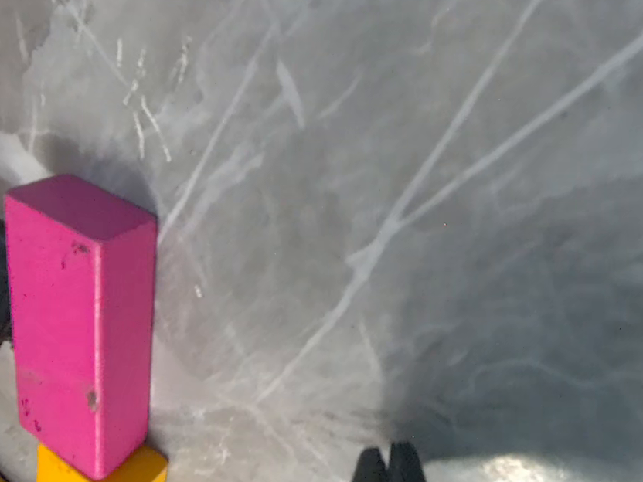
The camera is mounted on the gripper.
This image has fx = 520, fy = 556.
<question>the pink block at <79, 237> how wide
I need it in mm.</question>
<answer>31 millimetres wide.</answer>
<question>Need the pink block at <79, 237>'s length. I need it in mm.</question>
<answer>It comes to about 66 millimetres.</answer>
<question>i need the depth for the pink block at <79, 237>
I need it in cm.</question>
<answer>Close to 10.4 centimetres.</answer>
